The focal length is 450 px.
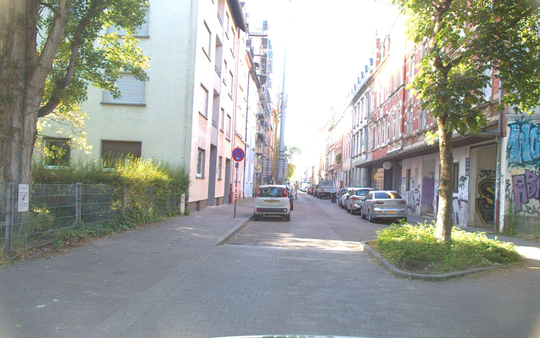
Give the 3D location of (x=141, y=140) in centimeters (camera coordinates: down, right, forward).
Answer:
(-103, -557, 1903)

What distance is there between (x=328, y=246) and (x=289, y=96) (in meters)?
41.7

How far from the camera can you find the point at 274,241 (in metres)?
12.8

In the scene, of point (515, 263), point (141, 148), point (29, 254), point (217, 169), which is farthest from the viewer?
point (217, 169)

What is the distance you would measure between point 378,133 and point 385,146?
415cm

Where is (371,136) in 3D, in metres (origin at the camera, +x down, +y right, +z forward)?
(-2.81, 9.75, 45.54)

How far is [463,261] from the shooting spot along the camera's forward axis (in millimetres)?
8786

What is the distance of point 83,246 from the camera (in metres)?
8.84

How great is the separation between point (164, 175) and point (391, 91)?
25.3m

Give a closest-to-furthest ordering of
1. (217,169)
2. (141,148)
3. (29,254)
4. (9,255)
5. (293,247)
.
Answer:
(9,255) < (29,254) < (293,247) < (141,148) < (217,169)

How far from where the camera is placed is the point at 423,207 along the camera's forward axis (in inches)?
1057

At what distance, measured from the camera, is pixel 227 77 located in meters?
28.4

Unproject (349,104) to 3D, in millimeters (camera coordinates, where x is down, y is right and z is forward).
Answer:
(-8007, 10254, 62289)

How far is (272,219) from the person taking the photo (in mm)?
20452

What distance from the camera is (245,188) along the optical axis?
42.3 m

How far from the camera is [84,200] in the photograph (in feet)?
31.6

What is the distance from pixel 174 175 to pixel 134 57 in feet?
18.1

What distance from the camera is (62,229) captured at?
34.4 feet

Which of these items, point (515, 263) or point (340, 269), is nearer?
point (340, 269)

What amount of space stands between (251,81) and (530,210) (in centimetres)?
3206

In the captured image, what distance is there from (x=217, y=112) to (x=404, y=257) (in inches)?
736

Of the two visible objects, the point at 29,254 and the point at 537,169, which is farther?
the point at 537,169
